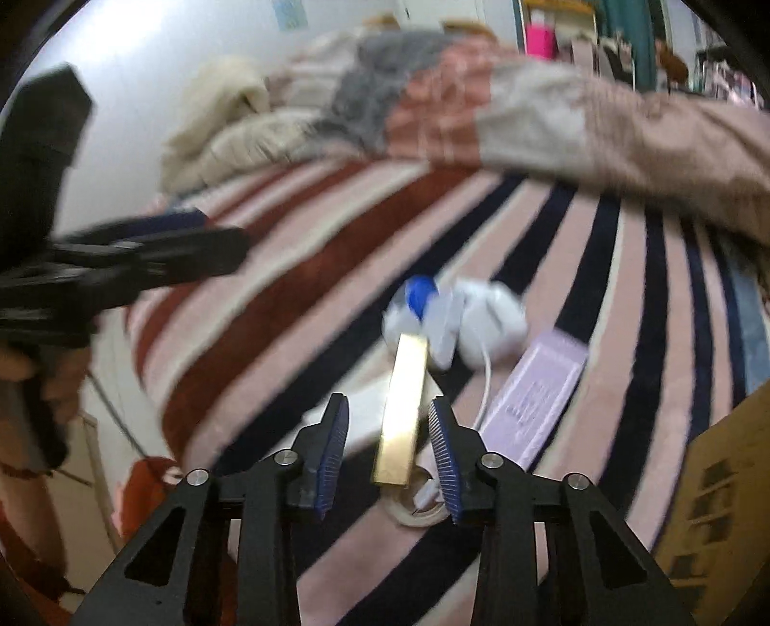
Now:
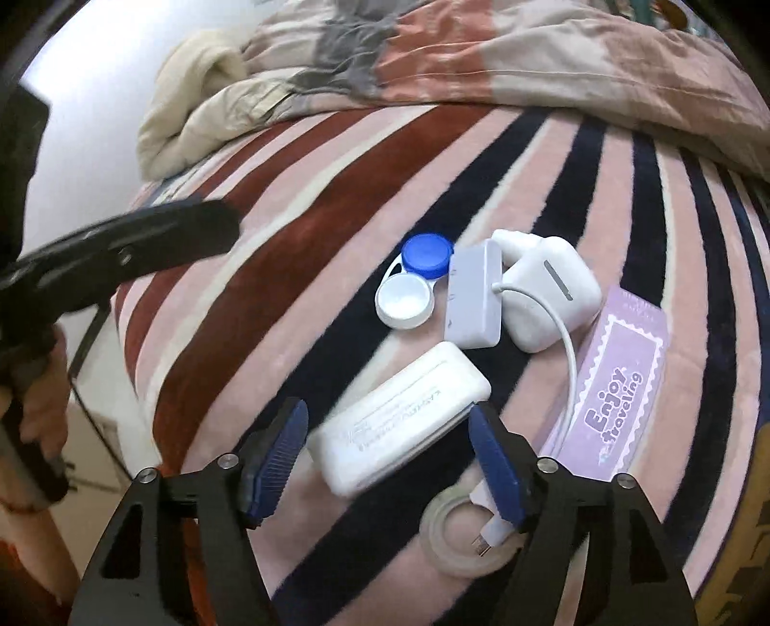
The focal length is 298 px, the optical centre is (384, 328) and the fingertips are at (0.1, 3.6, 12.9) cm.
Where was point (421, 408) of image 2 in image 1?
[390, 403]
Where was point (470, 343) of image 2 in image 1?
[428, 360]
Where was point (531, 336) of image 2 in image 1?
[474, 358]
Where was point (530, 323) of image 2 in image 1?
[474, 348]
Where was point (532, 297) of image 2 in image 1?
[476, 330]
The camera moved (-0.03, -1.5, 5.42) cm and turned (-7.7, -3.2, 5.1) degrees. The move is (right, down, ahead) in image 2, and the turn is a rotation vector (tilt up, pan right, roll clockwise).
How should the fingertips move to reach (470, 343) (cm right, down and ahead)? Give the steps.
In image 1: (428, 360)
Lens distortion: small
Without the rotation = (428, 360) rotated by (7.7, 3.2, -5.1) degrees = (446, 315)
Parallax in y = 315 - 343 = -28 px
Pixels from centre = 315 - 328 = -13 px
Depth = (focal length * move down - pixels from centre * move ahead) / parallax = (298 * (-1.5) - (-13) * 5.42) / (-28) = (-447 - (-70.46)) / (-28) = -376.54 / (-28) = 13.4 cm
Right of the camera = (x - centre x) * depth / focal length = (470 - 384) * 13.4 / 298 = 3.9 cm
Down from the camera = (y - centre y) * depth / focal length = (343 - 328) * 13.4 / 298 = 0.7 cm
Offset = (right, down, depth) - fingertips = (3.9, 0.7, 13.4) - (0.1, 3.6, 12.9) = (3.8, -2.9, 0.5) cm
Is that point where the fingertips would close? no
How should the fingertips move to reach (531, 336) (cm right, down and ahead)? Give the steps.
In image 1: (474, 358)
Lens distortion: too large to triangulate
Depth by eye ~ 12.5 cm
Right of the camera ~ 6.8 cm
Down from the camera ~ 0.4 cm
Offset = (right, down, depth) - fingertips = (6.8, 0.4, 12.5) - (0.1, 3.6, 12.9) = (6.7, -3.2, -0.4) cm
Is that point where the fingertips would close? no
